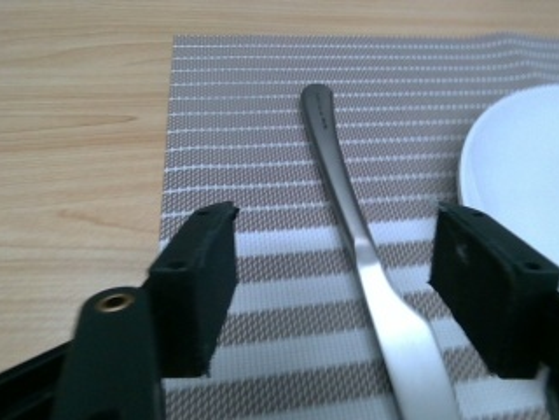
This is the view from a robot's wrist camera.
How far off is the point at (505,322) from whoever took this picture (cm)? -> I'd say 6.8 cm.
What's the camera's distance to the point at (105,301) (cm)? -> It's about 6.8 cm away.
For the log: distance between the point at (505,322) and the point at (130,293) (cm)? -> Best guess: 6.9 cm.
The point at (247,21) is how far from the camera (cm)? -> The point at (247,21) sits about 25.7 cm away.
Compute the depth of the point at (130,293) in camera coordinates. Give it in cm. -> I'd estimate 7.0 cm.
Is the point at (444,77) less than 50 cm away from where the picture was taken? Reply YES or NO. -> YES
